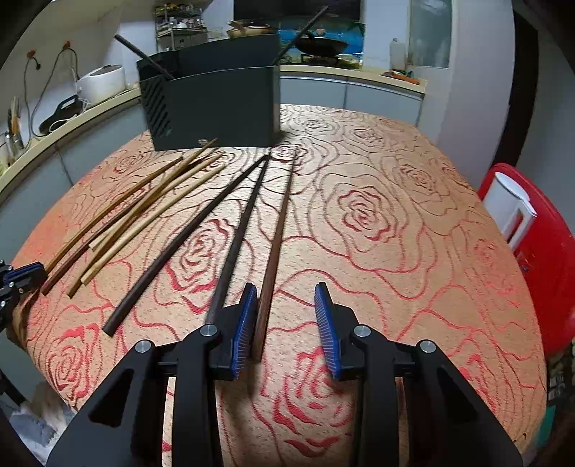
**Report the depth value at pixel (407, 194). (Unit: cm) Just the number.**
21.1

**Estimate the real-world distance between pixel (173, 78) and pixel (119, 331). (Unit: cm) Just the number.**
30.8

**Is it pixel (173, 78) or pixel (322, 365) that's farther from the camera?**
pixel (173, 78)

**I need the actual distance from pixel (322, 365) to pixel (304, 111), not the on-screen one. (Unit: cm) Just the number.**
49.3

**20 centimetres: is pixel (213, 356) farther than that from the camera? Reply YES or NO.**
NO

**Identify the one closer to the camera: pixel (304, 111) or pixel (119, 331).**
pixel (119, 331)

